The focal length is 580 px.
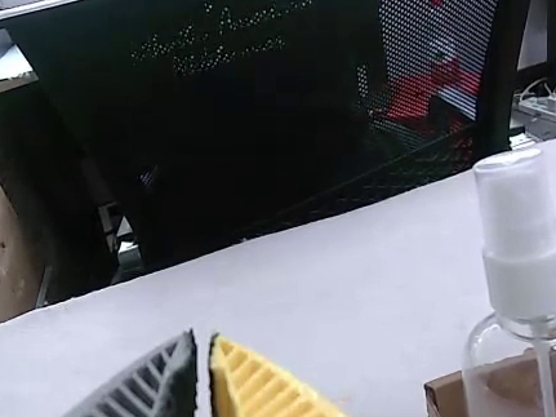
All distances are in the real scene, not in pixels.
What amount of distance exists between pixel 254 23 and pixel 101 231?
3.910 ft

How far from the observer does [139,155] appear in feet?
1.853

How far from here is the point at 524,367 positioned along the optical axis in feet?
0.562

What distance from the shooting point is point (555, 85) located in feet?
6.077

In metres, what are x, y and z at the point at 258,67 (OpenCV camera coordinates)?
(-0.018, -0.126, 0.530)

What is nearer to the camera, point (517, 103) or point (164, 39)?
point (164, 39)

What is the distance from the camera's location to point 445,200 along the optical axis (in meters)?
0.429

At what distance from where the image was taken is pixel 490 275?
167 mm

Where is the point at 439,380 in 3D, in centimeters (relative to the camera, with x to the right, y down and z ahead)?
(6.1, 6.5, 22.4)

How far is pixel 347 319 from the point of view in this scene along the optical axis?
0.346 meters

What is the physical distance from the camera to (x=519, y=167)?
6.12 inches

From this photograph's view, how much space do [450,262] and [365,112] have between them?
256 mm

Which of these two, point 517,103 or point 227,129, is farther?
point 517,103

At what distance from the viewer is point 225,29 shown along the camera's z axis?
0.496m

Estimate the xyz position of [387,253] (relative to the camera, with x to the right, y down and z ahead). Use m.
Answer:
(0.073, 0.030, 0.392)

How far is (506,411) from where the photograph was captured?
0.179 m

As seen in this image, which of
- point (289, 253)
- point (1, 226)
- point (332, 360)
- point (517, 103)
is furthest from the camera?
point (517, 103)

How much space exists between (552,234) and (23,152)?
1.350 m

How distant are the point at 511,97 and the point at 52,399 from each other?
0.511 metres

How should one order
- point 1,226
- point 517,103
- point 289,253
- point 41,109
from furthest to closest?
point 517,103
point 41,109
point 1,226
point 289,253

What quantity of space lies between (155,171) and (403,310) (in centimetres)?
32.7

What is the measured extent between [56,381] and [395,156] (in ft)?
1.373

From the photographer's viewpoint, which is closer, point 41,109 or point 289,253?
point 289,253
